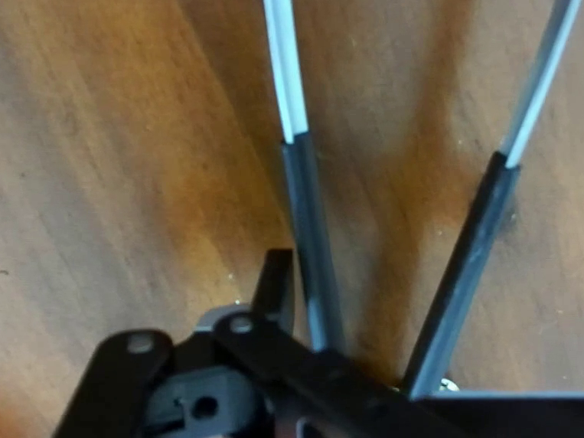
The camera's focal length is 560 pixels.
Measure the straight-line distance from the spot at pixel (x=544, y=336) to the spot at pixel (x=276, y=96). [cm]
12.8 cm
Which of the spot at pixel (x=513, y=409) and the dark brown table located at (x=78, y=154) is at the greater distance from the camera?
the dark brown table located at (x=78, y=154)
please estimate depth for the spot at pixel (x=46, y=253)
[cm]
16.3 cm
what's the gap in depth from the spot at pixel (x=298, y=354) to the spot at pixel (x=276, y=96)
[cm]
5.7 cm
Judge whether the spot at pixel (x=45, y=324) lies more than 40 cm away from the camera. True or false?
false
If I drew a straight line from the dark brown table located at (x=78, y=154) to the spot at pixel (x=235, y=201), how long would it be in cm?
4.4 cm
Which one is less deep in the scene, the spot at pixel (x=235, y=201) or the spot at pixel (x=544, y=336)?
the spot at pixel (x=235, y=201)
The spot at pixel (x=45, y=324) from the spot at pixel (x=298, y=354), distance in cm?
10.1 cm
